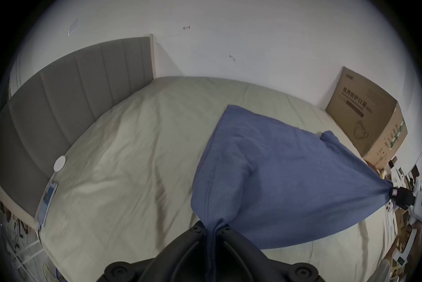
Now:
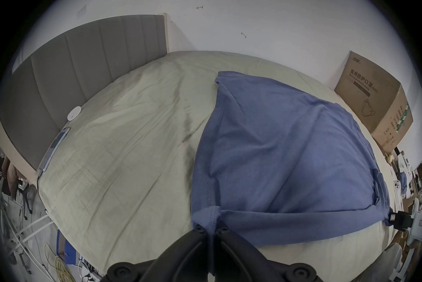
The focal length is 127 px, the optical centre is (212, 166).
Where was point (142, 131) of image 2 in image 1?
[122, 223]
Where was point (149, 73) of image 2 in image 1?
[129, 118]
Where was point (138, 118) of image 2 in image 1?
[116, 203]
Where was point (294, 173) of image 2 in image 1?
hidden
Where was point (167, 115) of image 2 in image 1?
[141, 205]
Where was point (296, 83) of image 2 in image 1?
[286, 119]
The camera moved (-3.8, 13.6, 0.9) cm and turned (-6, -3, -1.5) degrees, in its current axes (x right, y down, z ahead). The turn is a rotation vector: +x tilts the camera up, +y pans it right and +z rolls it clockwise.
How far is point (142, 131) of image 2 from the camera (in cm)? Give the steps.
Match in image 1: (122, 223)
Lens distortion: too large to triangulate
Depth ≈ 18.2 cm
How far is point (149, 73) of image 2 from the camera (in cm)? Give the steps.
Match in image 1: (129, 118)
Lens distortion: too large to triangulate
Depth ≈ 35.8 cm
